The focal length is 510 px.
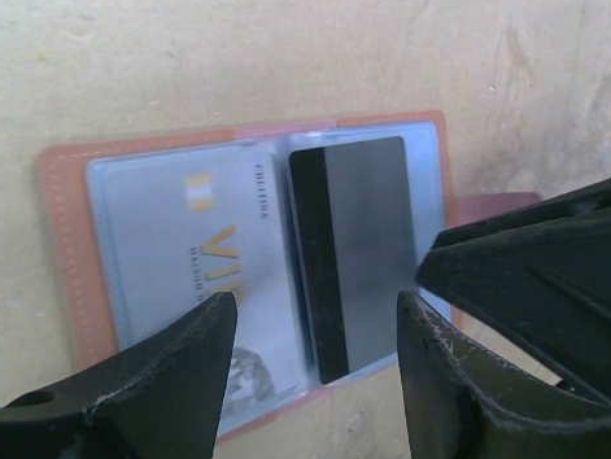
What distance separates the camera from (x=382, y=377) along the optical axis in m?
0.217

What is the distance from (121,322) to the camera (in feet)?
0.489

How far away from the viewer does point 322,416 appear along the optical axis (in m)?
0.202

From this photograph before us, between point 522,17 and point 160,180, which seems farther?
point 522,17

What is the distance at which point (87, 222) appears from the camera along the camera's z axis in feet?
0.472

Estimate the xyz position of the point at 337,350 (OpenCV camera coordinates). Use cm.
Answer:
(1.2, 4.5, 18.9)

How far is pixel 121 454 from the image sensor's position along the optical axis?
71mm

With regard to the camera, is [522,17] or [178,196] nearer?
[178,196]

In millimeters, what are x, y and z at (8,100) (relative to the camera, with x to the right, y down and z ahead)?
(-78, -34, 138)

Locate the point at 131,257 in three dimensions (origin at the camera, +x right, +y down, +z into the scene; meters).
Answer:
(-0.049, 0.008, 0.148)

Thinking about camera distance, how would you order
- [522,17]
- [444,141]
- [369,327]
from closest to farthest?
[369,327] < [444,141] < [522,17]

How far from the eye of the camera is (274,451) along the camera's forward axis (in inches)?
7.53

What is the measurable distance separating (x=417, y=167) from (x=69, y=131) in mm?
125

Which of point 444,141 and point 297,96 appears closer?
point 297,96

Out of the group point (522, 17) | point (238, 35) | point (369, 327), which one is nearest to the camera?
point (238, 35)

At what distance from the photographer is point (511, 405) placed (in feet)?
0.219

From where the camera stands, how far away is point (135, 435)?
0.247 ft

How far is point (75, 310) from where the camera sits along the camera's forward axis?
0.145 metres

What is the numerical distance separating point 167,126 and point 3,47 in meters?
0.046

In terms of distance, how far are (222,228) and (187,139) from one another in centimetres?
3.0

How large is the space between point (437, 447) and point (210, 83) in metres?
0.128

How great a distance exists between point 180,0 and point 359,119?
76 millimetres

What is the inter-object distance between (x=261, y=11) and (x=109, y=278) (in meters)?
0.101
